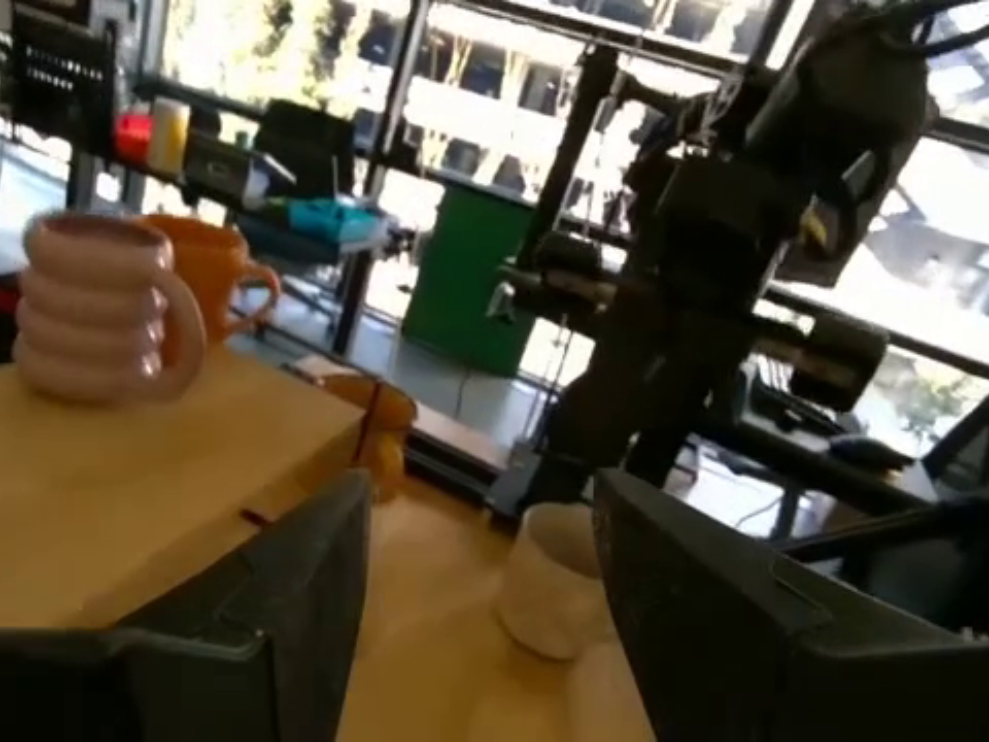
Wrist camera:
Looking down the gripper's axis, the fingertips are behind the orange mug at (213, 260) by 15 inches.
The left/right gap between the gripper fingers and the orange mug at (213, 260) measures 6 inches left.
